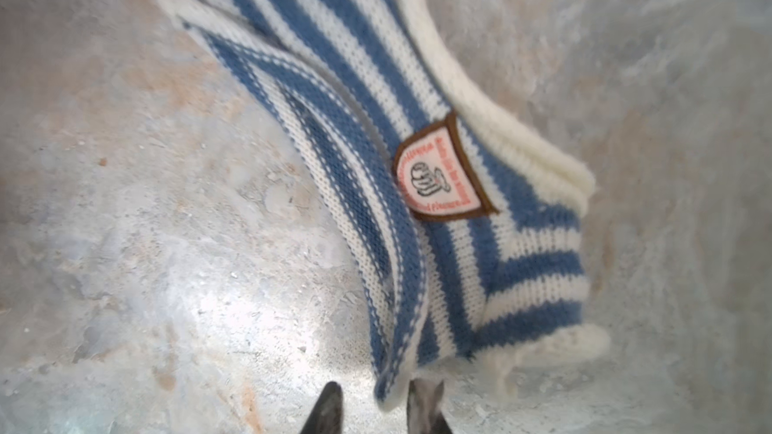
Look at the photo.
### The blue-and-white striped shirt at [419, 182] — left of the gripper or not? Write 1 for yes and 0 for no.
0

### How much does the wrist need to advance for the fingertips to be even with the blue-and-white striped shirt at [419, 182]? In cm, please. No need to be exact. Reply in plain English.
The blue-and-white striped shirt at [419, 182] lies ahead of the gripper tips, along the gripper axis, by 4 cm.

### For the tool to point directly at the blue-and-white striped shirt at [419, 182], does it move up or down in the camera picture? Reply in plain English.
To be aimed dead at the blue-and-white striped shirt at [419, 182], I should move in my camera view up.

